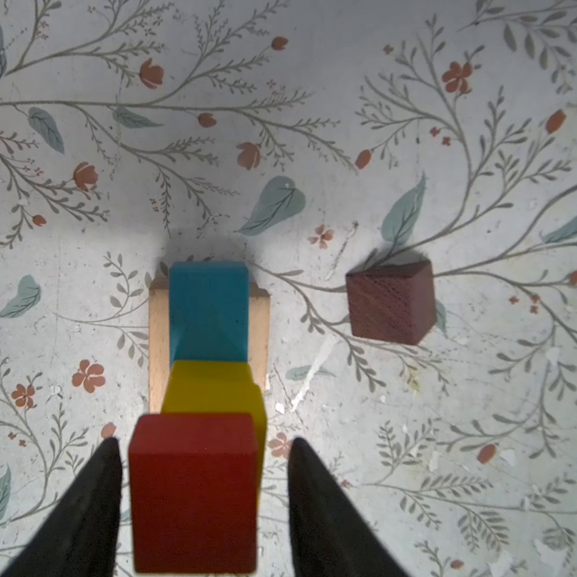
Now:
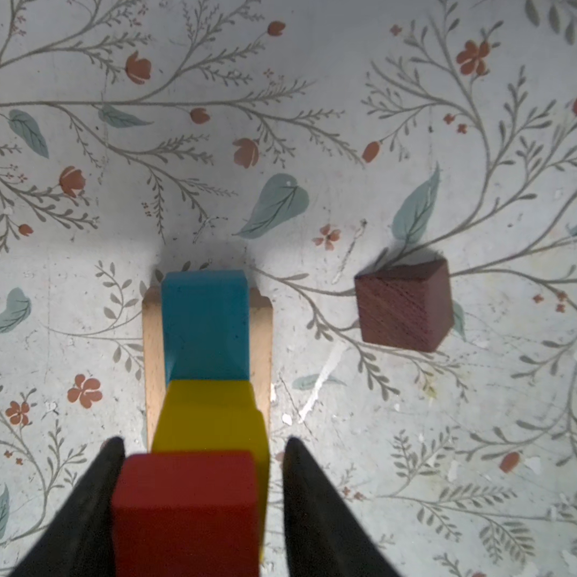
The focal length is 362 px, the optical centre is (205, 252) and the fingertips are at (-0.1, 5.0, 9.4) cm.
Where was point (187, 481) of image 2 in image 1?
[194, 436]
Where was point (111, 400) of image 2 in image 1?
[114, 386]
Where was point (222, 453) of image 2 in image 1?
[225, 414]
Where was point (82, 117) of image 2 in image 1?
[97, 116]
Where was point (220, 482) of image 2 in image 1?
[223, 437]
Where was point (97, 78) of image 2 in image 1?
[112, 81]
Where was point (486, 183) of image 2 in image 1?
[467, 192]
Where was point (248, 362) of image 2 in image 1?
[247, 346]
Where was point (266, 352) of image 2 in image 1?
[263, 339]
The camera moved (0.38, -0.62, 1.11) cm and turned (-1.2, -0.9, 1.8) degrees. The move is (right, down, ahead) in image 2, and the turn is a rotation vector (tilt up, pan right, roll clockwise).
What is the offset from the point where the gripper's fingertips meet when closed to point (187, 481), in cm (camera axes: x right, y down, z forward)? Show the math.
Match in image 1: (194, 436)
Lens distortion: small
Corrected for the turn = (194, 436) rotated by (1.2, 0.9, -1.8) degrees = (205, 427)
Disparity in y = 427 - 481 = -54 px
Pixels from centre = 427 - 252 = 175 px
Depth = (focal length * move down - pixels from centre * move ahead) / disparity = (362 * (-0.62) - 175 * 1.11) / (-54) = (-224.44 - 194.25) / (-54) = -418.69 / (-54) = 7.8 cm
Right of the camera: about -0.4 cm
Down from the camera: about 4.6 cm
Offset = (right, down, depth) - fingertips = (-0.4, 4.6, 7.8) - (-0.1, 5.0, 9.4) = (-0.3, -0.4, -1.6) cm
Between the fingers? maybe
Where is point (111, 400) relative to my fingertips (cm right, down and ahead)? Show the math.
Match in image 1: (114, 386)
Lens distortion: small
Corrected for the turn = (114, 386) rotated by (1.2, 0.9, -1.8) degrees = (125, 380)
Disparity in y = 380 - 400 = -20 px
Pixels from centre = 380 - 252 = 128 px
Depth = (focal length * move down - pixels from centre * move ahead) / disparity = (362 * (-0.62) - 128 * 1.11) / (-20) = (-224.44 - 142.08) / (-20) = -366.52 / (-20) = 18.3 cm
Right of the camera: about -4.7 cm
Down from the camera: about 7.0 cm
Offset = (right, down, depth) - fingertips = (-4.7, 7.0, 18.3) - (-0.1, 5.0, 9.4) = (-4.6, 2.0, 8.9) cm
Between the fingers? no
